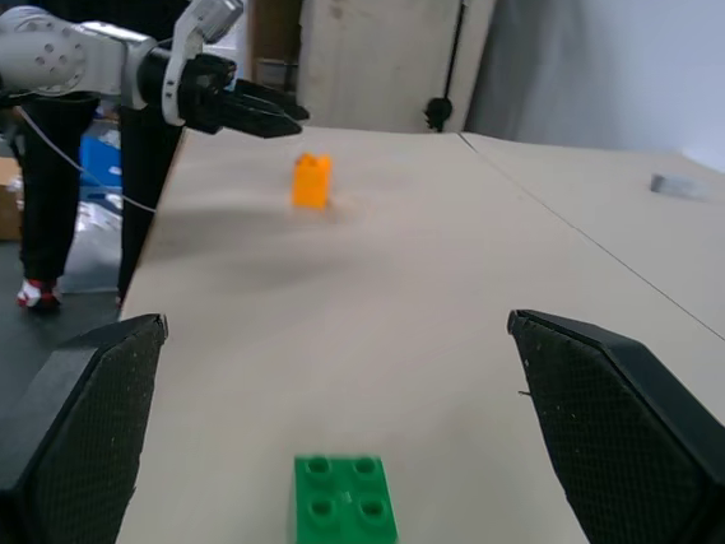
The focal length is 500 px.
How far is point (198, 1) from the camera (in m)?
0.373
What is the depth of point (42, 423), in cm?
6.1
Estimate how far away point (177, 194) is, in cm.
46.0
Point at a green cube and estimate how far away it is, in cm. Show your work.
Location: (345, 519)
Opposite edges: (294, 524), (395, 526)
Size in pixels = √((395 − 294)² + (526 − 524)²) = 101 px
Physical size ≈ 3.1 cm
Depth = focal length × physical size / size in pixels = 500 × 3.1 / 101 = 15.3 cm
